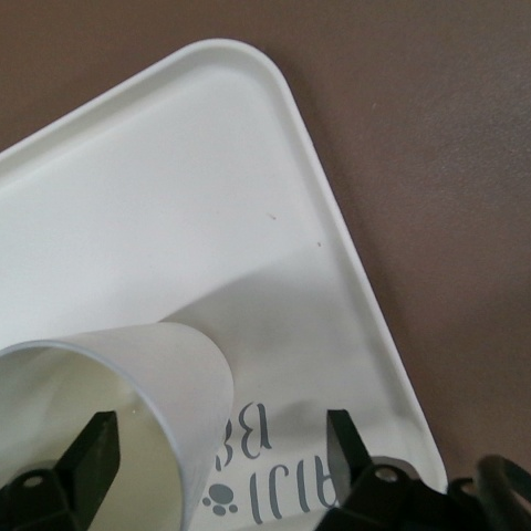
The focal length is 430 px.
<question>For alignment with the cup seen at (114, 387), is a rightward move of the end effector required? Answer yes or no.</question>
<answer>No.</answer>
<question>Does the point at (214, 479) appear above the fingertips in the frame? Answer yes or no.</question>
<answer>No.</answer>
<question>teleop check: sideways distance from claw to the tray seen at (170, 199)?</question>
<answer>Left 0.024 m.</answer>
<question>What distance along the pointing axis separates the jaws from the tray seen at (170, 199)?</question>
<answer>Approx. 0.036 m.</answer>
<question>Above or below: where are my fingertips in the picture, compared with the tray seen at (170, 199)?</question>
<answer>Below.</answer>
